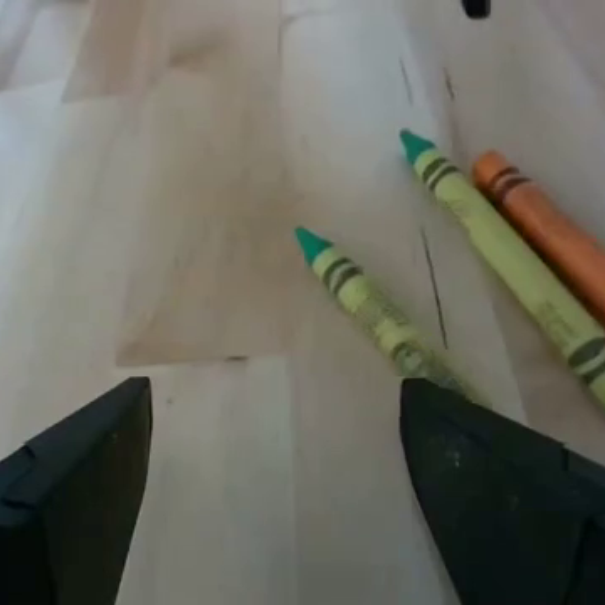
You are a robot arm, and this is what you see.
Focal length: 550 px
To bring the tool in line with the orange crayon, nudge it right.
